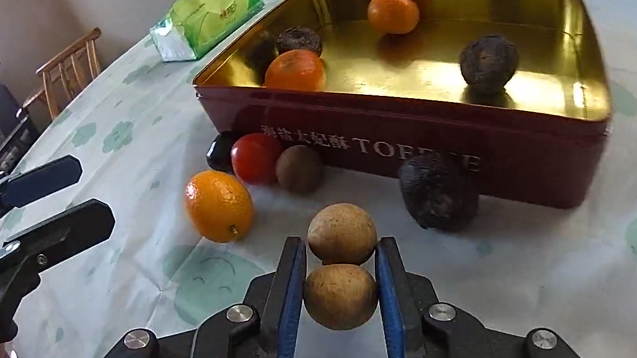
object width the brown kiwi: 25 mm
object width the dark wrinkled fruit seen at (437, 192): 30 mm
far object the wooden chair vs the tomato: The wooden chair
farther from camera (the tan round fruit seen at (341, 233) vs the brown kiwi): The brown kiwi
